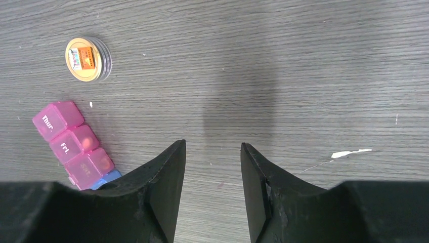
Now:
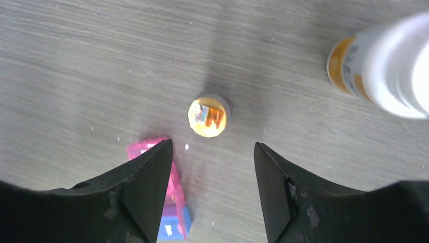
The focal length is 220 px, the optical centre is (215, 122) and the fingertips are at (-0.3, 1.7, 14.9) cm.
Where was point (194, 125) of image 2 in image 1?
[75, 73]
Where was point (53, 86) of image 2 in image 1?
out of view
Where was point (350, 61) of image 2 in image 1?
out of view
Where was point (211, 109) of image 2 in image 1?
[79, 49]
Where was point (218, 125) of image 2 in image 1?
[93, 64]
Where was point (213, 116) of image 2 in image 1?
[85, 56]
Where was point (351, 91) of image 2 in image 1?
out of view
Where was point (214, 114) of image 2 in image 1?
[84, 53]
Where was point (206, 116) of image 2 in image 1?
[79, 59]
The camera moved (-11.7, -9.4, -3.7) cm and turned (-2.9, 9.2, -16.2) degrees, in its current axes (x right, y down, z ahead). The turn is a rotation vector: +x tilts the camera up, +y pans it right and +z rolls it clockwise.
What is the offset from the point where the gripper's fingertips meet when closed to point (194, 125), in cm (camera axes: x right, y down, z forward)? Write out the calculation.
In image 1: (75, 73)
Lens distortion: small
Corrected for the turn = (75, 73) rotated by (2.9, -9.2, 16.2) degrees = (41, 6)
Disparity in x = 41 - 194 = -153 px
Pixels from centre = 41 - 215 = -174 px
Depth = (focal length * move right - pixels from centre * move ahead) / disparity = (220 * (-11.7) - (-174) * (-3.7)) / (-153) = (-2574 - 643.8) / (-153) = -3217.8 / (-153) = 21.0 cm
Right of the camera = (x - centre x) * depth / focal length = (194 - 215) * 21.0 / 220 = -2.0 cm
Down from the camera = (y - centre y) * depth / focal length = (125 - 122) * 21.0 / 220 = 0.3 cm
From the fingertips = (right, down, depth) - fingertips = (-2.0, 0.3, 21.0) - (-0.3, 1.7, 14.9) = (-1.7, -1.4, 6.1) cm
Between the fingers? no
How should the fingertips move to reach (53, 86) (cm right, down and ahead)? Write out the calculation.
In image 1: out of view, so can't triangulate
Depth by eye: about 24.6 cm
Right of the camera: about -18.5 cm
Down from the camera: about -4.0 cm
From the fingertips = (right, down, depth) - fingertips = (-18.5, -4.0, 24.6) - (-0.3, 1.7, 14.9) = (-18.2, -5.7, 9.7) cm
Between the fingers? no
